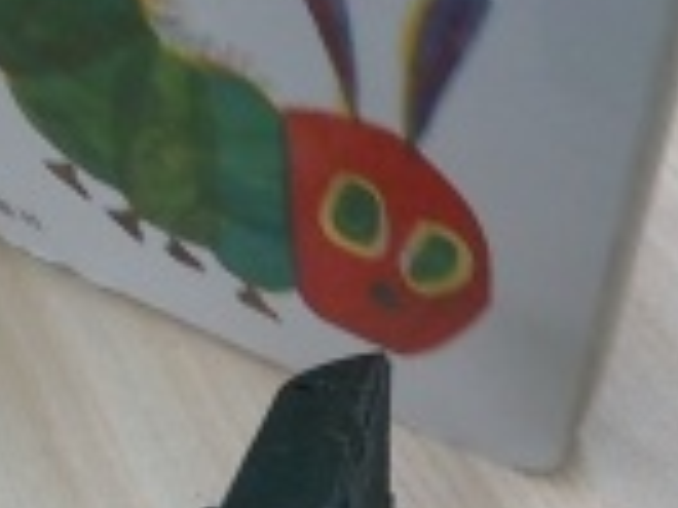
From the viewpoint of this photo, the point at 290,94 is 12.2cm away.
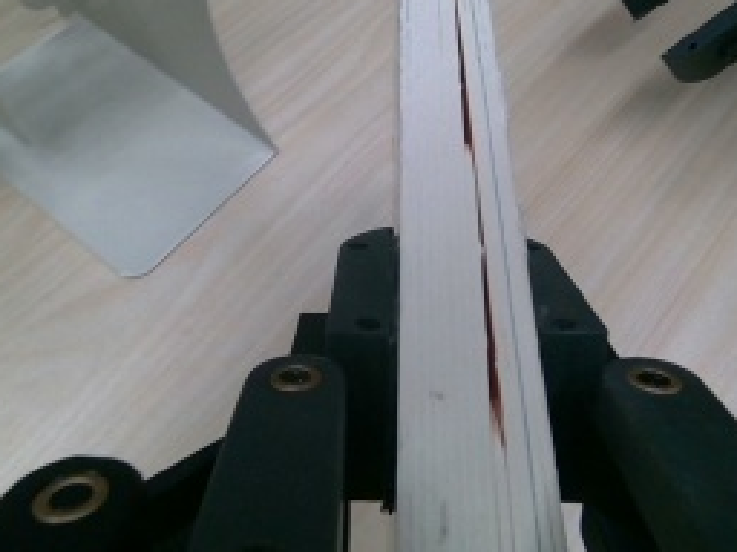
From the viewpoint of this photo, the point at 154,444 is 22.3cm away.
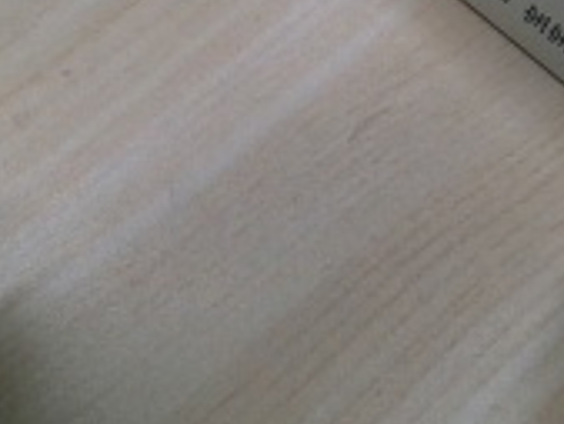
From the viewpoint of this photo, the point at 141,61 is 11.6cm away.
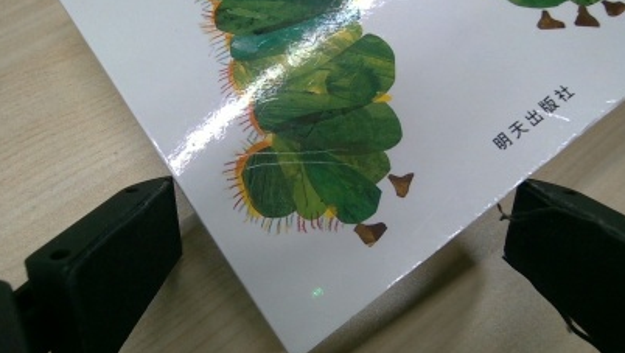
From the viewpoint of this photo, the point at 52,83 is 11.0cm away.
